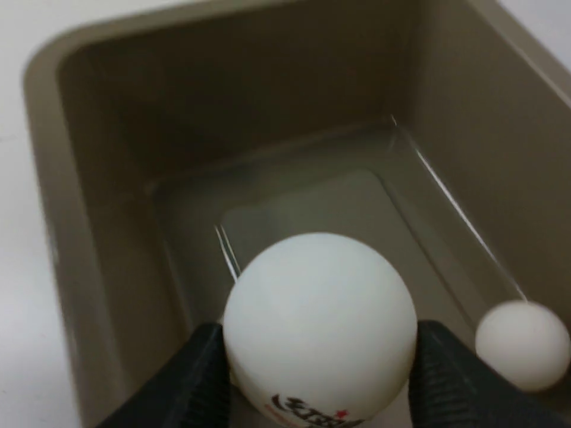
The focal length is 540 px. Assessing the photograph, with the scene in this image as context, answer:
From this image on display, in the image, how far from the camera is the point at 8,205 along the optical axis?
30.4 centimetres

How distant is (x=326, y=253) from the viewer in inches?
4.61

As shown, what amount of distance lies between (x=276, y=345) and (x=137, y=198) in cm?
19.5

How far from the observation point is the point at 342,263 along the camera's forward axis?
0.378 ft

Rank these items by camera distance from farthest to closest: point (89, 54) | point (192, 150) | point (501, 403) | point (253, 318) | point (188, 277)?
point (192, 150) → point (188, 277) → point (89, 54) → point (253, 318) → point (501, 403)

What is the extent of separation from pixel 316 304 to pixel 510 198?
21.3 cm

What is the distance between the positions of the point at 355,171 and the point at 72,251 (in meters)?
0.19

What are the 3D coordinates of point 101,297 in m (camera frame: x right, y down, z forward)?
(-0.060, 0.027, 0.177)

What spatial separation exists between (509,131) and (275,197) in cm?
13.3

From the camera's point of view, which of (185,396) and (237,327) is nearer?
(185,396)

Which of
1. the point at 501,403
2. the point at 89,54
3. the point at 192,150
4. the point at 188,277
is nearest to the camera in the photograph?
the point at 501,403

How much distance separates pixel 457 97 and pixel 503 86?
1.36 inches

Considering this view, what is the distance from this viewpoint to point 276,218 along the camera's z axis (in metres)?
0.31

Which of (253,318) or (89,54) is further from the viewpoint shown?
(89,54)

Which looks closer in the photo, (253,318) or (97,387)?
(253,318)

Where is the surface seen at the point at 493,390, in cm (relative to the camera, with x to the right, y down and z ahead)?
(3.3, 2.8, 8.5)

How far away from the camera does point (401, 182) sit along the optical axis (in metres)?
0.33

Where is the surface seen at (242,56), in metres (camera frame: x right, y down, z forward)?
(-0.022, -0.083, 0.285)

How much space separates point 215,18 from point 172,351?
15.8 centimetres

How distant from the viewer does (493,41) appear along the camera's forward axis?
0.27 meters

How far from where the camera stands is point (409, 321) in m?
0.11

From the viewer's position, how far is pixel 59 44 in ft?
0.81

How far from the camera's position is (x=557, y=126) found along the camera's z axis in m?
0.25
